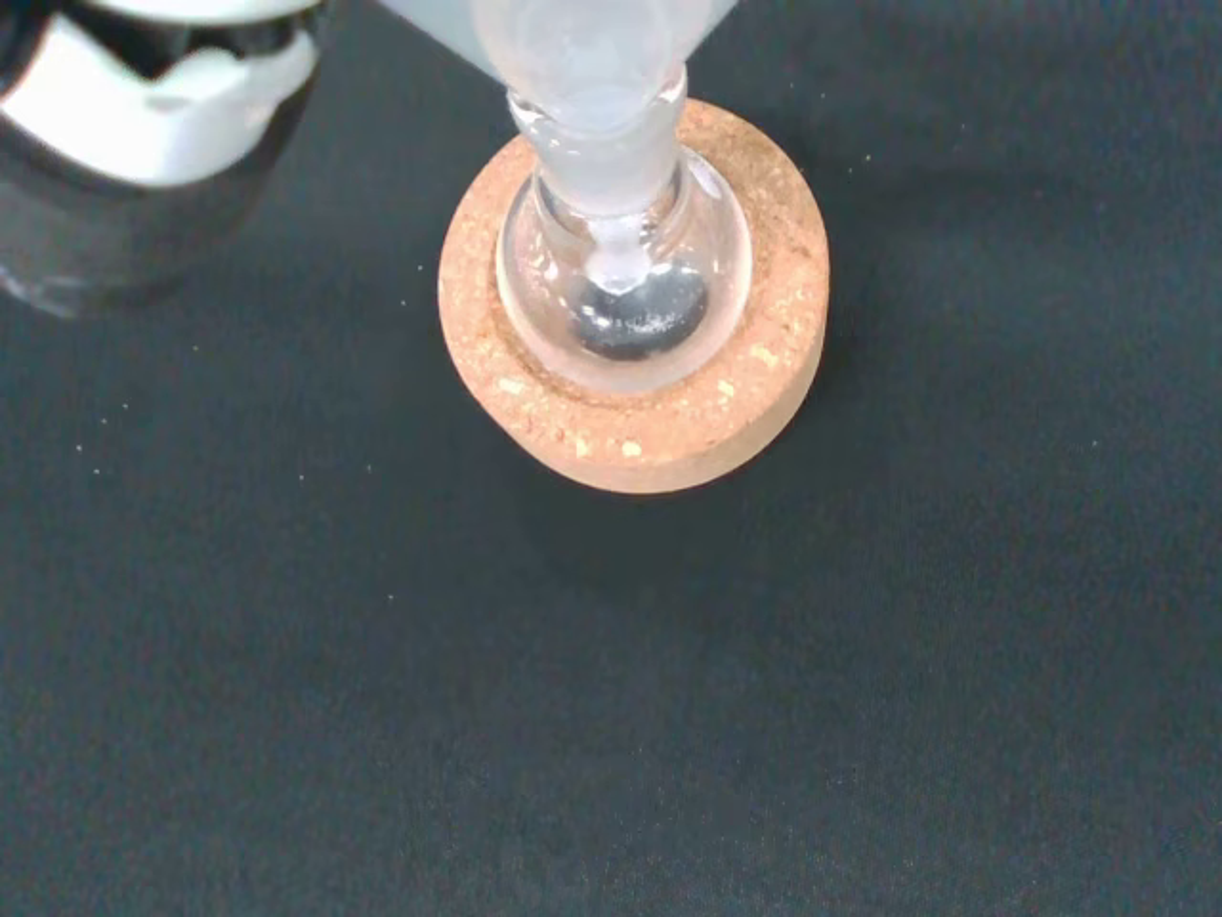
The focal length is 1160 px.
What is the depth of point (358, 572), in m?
0.253
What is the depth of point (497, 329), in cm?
23.0
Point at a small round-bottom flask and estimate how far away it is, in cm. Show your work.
Position in the image: (625, 239)
Edges: (498, 255), (743, 219)
Apparent size = √((743 - 498)² + (255 - 219)²) = 248 px
Physical size ≈ 4.8 cm
Depth = focal length · physical size / apparent size = 1160 · 4.8 / 248 = 22.5 cm
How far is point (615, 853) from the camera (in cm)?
23.2
